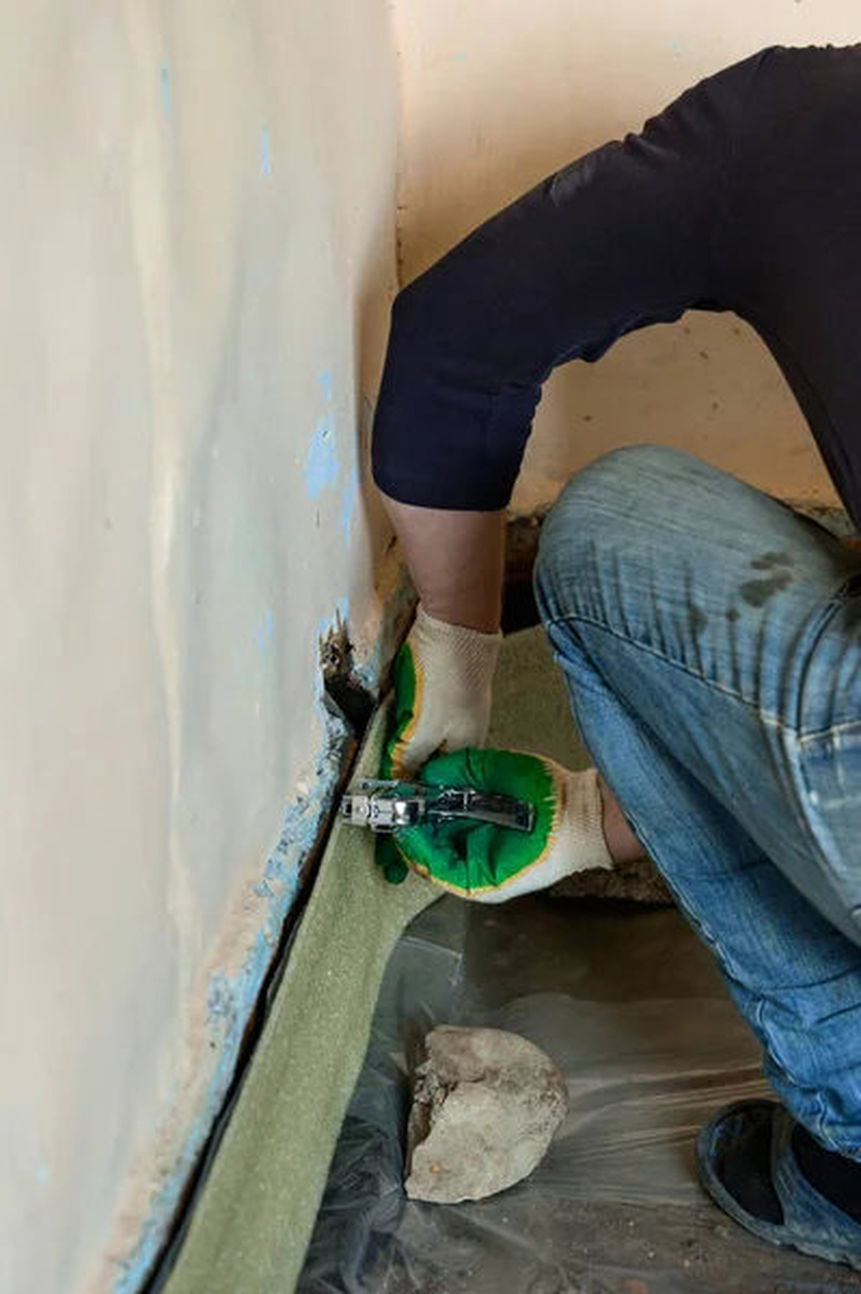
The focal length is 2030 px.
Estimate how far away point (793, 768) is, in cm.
126.0
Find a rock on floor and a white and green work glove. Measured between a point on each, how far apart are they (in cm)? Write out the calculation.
Rock on floor: pixel (480, 1113), depth ≈ 154.7 cm
White and green work glove: pixel (501, 846), depth ≈ 159.6 cm
Gap across the image ≈ 20.0 cm
Depth gap = 159.6 - 154.7 = 4.9 cm
Straight-line distance = sqrt(gap across the image^2 + depth gap^2) = sqrt(20.0^2 + 4.9^2) = 20.6 cm
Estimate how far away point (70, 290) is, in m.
1.083
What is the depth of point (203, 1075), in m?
1.299
